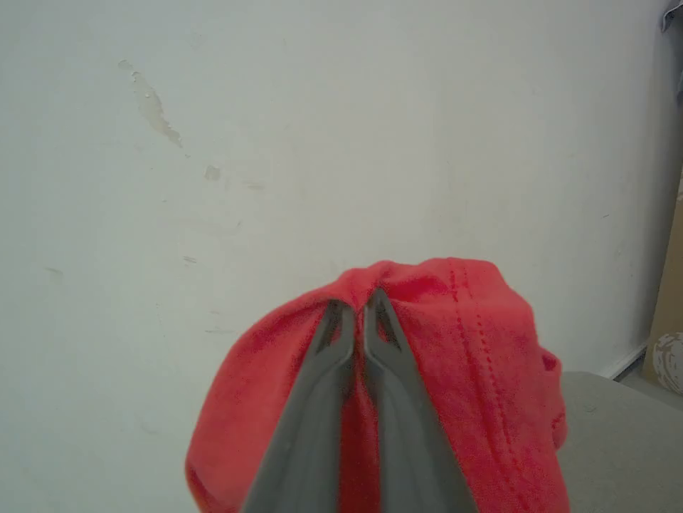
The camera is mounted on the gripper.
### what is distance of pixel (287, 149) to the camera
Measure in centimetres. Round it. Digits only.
40

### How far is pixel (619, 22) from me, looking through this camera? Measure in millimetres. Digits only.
601

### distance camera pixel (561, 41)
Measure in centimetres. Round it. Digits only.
55

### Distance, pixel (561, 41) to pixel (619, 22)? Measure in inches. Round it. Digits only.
8

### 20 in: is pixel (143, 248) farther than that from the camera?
nope

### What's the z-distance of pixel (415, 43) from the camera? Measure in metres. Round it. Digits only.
0.44

